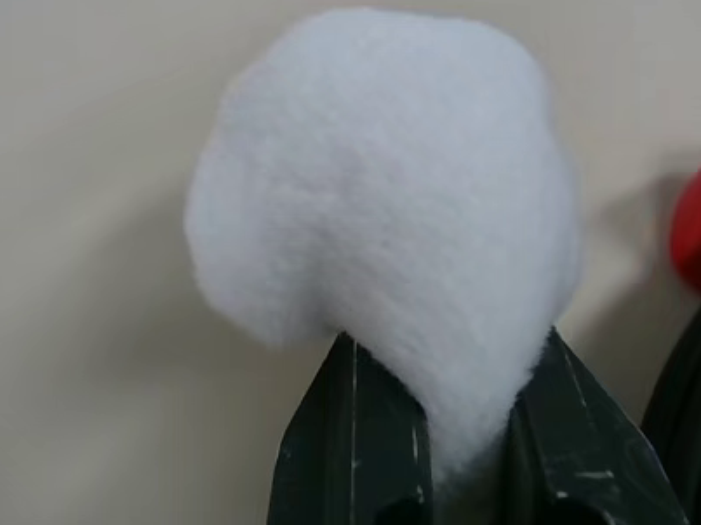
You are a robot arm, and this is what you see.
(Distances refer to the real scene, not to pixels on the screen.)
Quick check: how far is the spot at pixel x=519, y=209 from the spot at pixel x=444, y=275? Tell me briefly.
Estimated: 10 mm.
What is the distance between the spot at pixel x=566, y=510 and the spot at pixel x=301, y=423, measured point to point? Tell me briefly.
approx 25 mm
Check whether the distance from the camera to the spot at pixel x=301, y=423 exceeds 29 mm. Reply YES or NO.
YES
